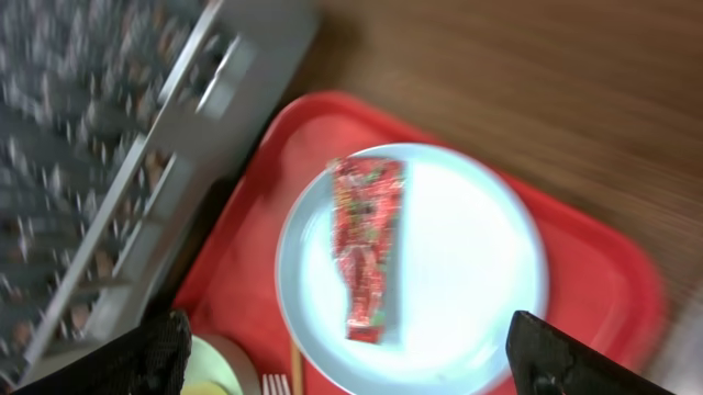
[request] In the camera image, which side of the gripper is the white plate seen at column 461, row 263 on: left or right?
[reply] right
[request] On which side of the red snack wrapper does the gripper appear in the picture, right or left?
[reply] left
